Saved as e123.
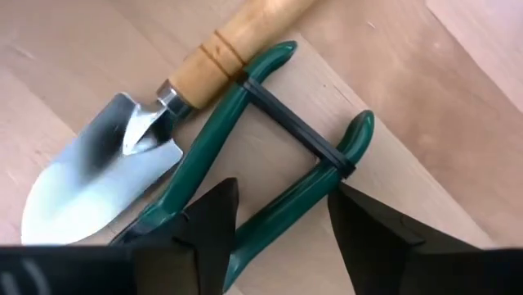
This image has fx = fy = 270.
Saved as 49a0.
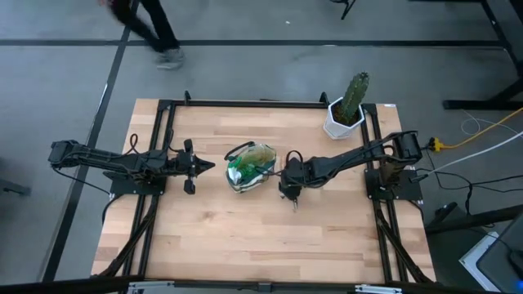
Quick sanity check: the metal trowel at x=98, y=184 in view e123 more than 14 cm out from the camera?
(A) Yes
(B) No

B

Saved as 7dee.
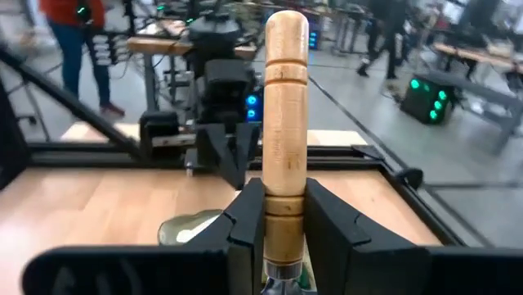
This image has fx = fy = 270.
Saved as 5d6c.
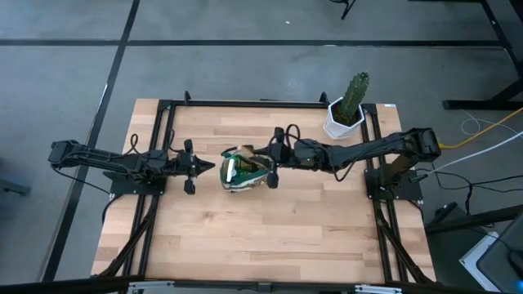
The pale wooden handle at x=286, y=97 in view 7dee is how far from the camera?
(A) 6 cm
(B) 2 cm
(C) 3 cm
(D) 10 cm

D

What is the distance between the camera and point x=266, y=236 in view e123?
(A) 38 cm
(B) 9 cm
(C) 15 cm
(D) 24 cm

B

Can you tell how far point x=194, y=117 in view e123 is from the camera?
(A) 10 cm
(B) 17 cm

A

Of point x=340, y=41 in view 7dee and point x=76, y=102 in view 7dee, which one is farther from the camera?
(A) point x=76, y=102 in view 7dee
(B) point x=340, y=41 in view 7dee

B

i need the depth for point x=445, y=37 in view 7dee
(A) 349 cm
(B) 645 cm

A

